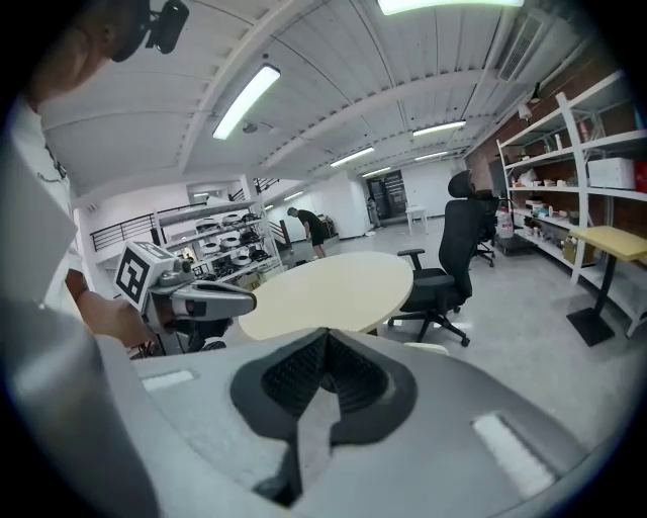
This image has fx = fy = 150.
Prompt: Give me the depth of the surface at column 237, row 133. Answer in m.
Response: 1.797 m.

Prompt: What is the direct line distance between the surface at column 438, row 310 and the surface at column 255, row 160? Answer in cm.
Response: 397.5 cm.

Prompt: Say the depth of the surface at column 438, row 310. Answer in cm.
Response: 75.5 cm.

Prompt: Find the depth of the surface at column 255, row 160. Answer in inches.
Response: 113.4 in.

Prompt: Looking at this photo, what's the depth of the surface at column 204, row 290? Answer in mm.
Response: 163 mm.

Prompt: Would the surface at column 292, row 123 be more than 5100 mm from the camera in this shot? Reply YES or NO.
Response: NO.

